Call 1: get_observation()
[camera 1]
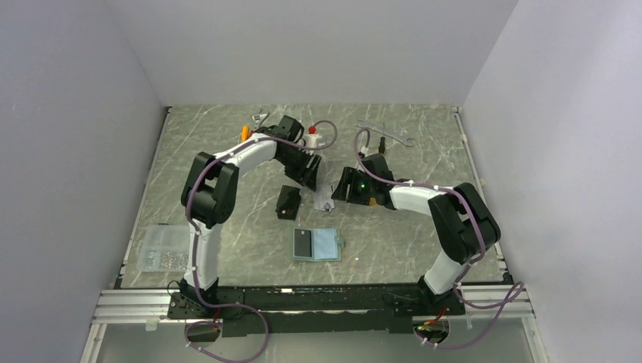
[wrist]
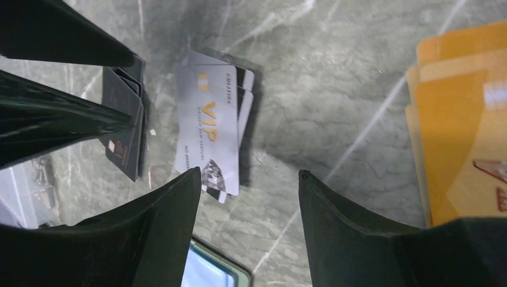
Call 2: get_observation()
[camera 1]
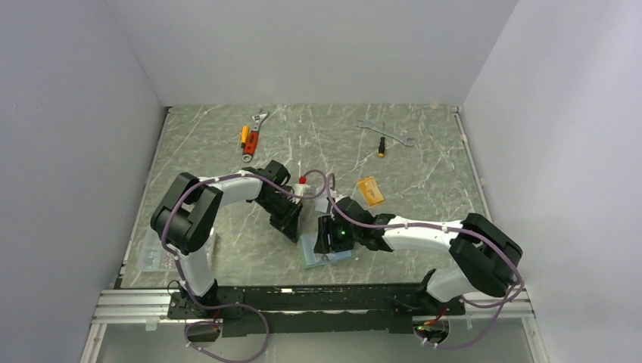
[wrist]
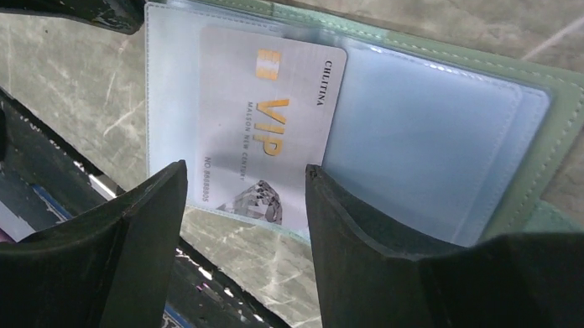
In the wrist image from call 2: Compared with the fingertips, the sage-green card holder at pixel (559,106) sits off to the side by 9.4 centimetres to the right.
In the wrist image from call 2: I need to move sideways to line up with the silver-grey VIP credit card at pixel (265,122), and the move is 0.9 centimetres to the right.
